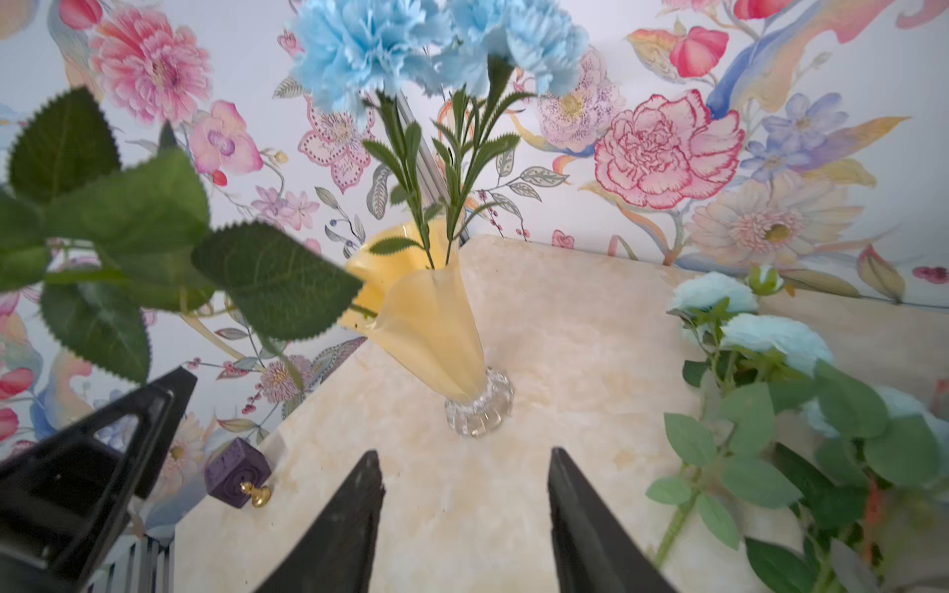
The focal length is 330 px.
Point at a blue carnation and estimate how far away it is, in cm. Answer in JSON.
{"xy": [364, 40], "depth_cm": 13.0}
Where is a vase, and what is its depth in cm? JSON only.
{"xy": [423, 328], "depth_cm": 29.5}
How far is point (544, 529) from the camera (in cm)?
30.4
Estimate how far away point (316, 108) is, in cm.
56.5
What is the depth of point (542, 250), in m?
0.607
